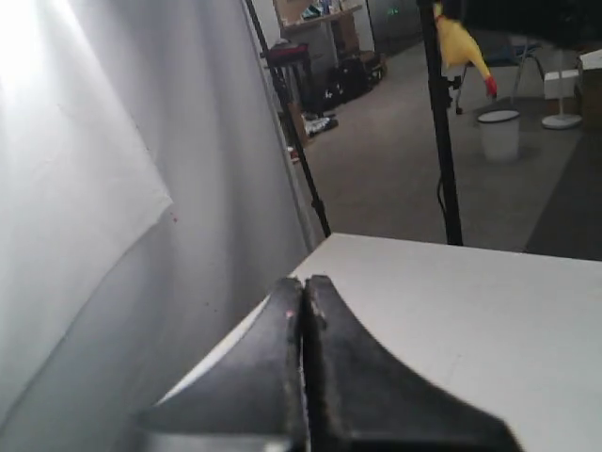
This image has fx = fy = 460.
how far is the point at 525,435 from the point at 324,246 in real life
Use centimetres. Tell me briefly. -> It comes to 61.8 centimetres.
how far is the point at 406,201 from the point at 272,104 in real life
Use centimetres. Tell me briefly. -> It comes to 204.3 centimetres.
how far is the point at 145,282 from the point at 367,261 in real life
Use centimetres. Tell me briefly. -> It comes to 50.7 centimetres.
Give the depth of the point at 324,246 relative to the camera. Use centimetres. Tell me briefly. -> I'd estimate 112.4 centimetres.
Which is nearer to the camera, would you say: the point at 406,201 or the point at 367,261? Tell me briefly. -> the point at 367,261
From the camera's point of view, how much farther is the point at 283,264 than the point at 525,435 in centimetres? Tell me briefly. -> My estimate is 92.1 centimetres.
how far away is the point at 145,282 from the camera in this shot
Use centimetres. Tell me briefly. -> The camera is 106.5 centimetres from the point at 145,282.
